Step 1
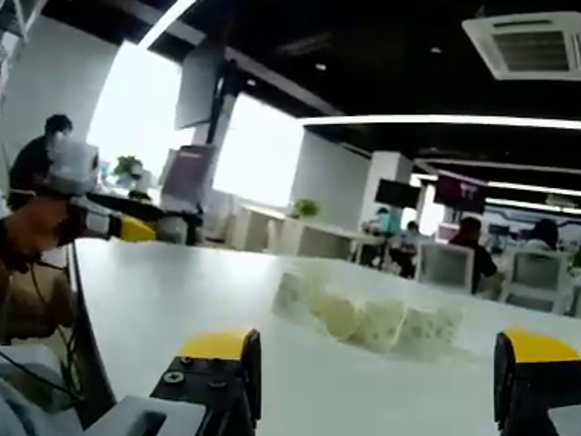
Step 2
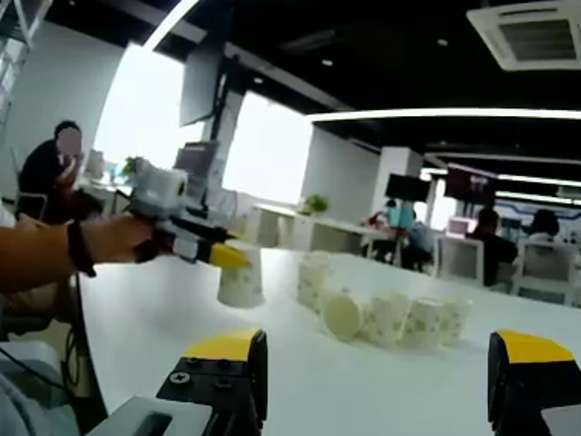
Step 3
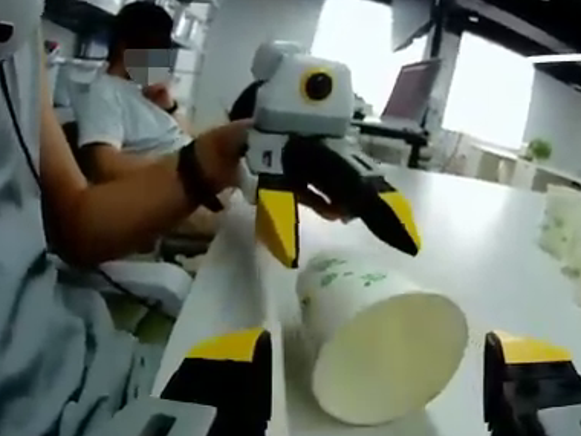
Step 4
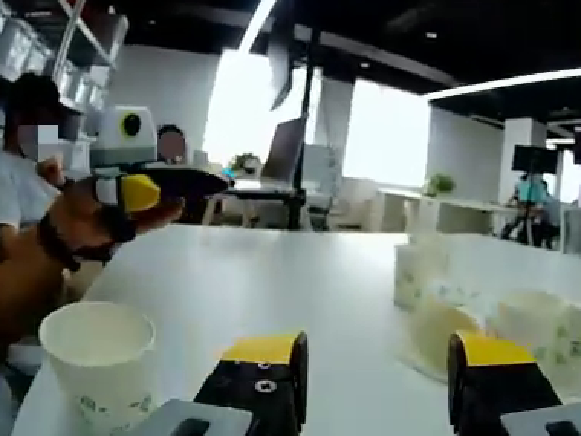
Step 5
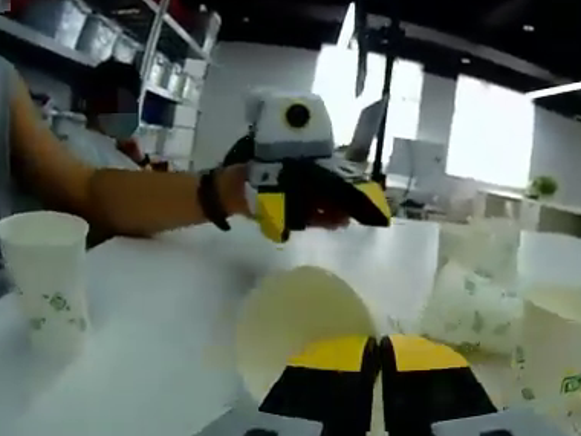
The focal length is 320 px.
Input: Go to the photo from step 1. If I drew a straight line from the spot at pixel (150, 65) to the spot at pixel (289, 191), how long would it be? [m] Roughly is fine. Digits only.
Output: 3.5
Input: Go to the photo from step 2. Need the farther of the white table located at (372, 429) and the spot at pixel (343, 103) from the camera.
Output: spot at pixel (343, 103)
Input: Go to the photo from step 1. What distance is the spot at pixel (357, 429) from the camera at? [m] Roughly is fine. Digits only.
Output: 0.3
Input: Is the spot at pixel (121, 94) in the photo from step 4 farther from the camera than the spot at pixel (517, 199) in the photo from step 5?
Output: yes
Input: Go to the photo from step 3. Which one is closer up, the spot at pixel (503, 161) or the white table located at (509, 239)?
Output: white table located at (509, 239)
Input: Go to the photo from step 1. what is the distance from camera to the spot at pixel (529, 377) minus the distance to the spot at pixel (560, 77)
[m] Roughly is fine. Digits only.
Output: -1.8
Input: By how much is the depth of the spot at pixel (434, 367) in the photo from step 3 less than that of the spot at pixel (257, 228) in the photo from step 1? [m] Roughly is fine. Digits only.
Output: 5.2
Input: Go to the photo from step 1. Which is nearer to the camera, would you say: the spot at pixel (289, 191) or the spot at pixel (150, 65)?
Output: spot at pixel (150, 65)
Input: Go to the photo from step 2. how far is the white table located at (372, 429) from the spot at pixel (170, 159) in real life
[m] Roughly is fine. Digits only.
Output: 5.1
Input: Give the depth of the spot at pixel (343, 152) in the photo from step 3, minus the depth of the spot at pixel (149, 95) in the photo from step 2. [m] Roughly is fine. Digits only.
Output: -4.2
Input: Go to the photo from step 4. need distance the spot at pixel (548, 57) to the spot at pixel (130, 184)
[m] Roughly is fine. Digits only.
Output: 4.5
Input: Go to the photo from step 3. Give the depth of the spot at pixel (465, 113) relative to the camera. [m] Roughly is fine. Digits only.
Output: 4.5
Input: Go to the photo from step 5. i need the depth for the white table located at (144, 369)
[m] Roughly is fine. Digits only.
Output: 0.2
